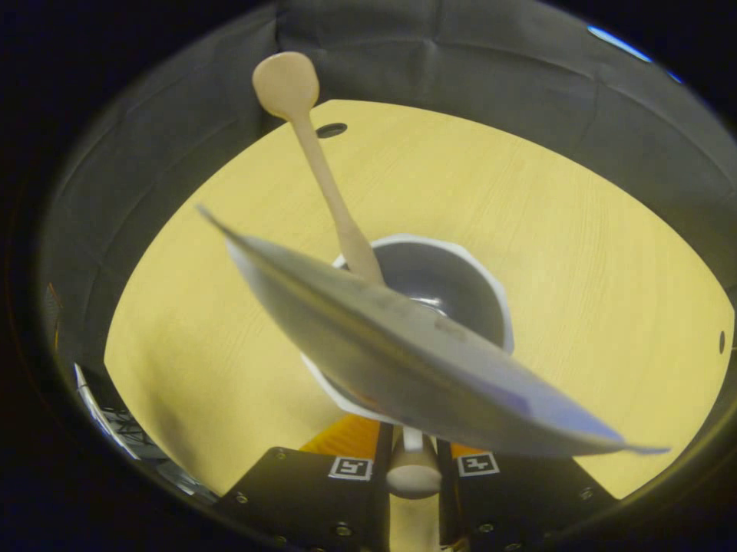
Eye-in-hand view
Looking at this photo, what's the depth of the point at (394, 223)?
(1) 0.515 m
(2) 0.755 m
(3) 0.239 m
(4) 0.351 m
(3)
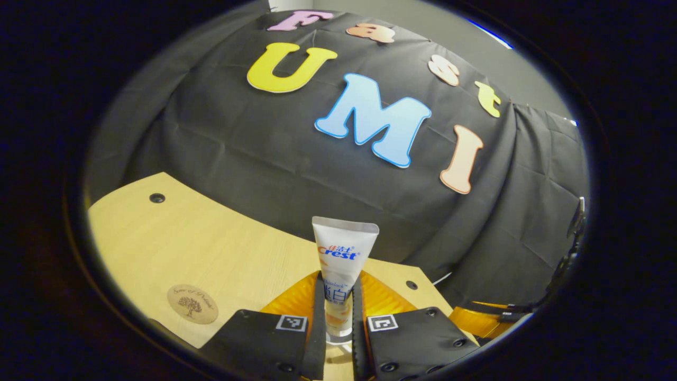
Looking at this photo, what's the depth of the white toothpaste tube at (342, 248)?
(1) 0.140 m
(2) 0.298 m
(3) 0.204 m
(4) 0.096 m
(4)
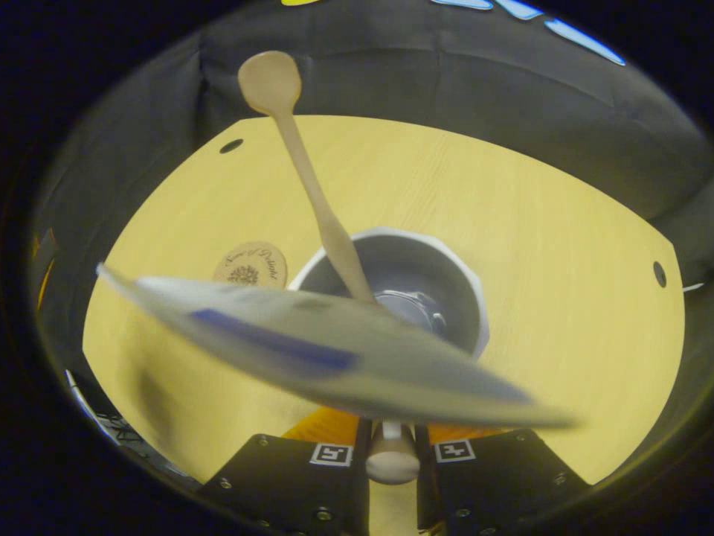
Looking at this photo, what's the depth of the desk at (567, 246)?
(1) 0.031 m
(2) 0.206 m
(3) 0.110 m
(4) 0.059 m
(2)
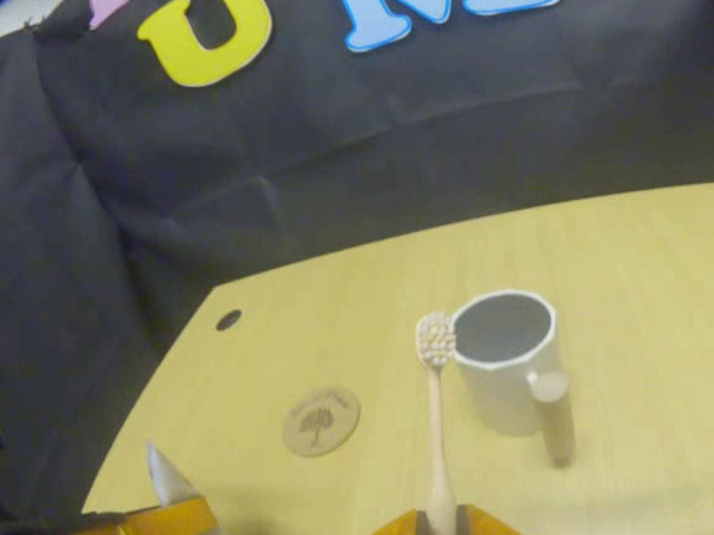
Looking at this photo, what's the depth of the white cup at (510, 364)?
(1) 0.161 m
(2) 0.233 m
(2)
